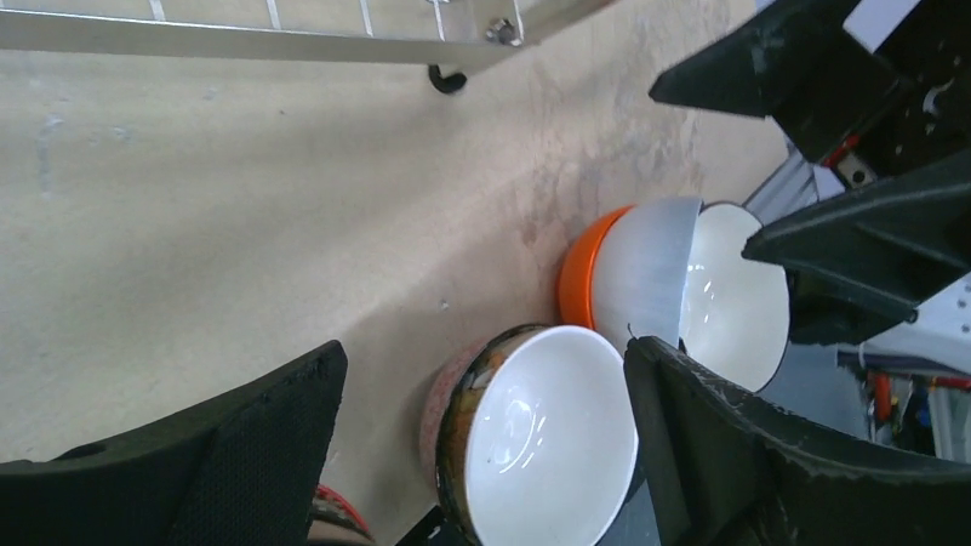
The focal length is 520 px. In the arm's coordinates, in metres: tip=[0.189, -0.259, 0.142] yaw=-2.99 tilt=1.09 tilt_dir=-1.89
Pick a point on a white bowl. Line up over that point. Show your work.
White bowl: at (550, 439)
Spot straight below the gripper: (315, 327)
Gap right in the picture: about 0.130 m
Gap up in the picture: about -0.067 m
Picture right, in the arm's axes = (cos(yaw), sin(yaw)) = (cos(-2.99), sin(-2.99)) = (-0.989, -0.151)
Picture up, in the arm's axes = (-sin(yaw), cos(yaw)) = (0.151, -0.989)
Move = gap right * picture right + gap up * picture up = 0.130 * (-0.989, -0.151) + (-0.067) * (0.151, -0.989) = (-0.139, 0.047) m
New position = tip + move = (0.189, -0.259) + (-0.139, 0.047) = (0.050, -0.212) m
Length of the move = sqrt((-0.139)^2 + 0.047^2) = 0.147 m
Lined up to begin with (within 0.02 m)? 0.147 >= 0.02, so no
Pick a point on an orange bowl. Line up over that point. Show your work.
Orange bowl: at (580, 260)
Spot straight below the gripper: (315, 327)
Gap right in the picture: about 0.140 m
Gap up in the picture: about 0.038 m
Picture right, in the arm's axes = (cos(yaw), sin(yaw)) = (cos(-2.99), sin(-2.99)) = (-0.989, -0.151)
Picture up, in the arm's axes = (-sin(yaw), cos(yaw)) = (0.151, -0.989)
Move = gap right * picture right + gap up * picture up = 0.140 * (-0.989, -0.151) + 0.038 * (0.151, -0.989) = (-0.133, -0.059) m
New position = tip + move = (0.189, -0.259) + (-0.133, -0.059) = (0.056, -0.318) m
Length of the move = sqrt((-0.133)^2 + (-0.059)^2) = 0.145 m
Lined up to begin with (within 0.02 m)? 0.145 >= 0.02, so no
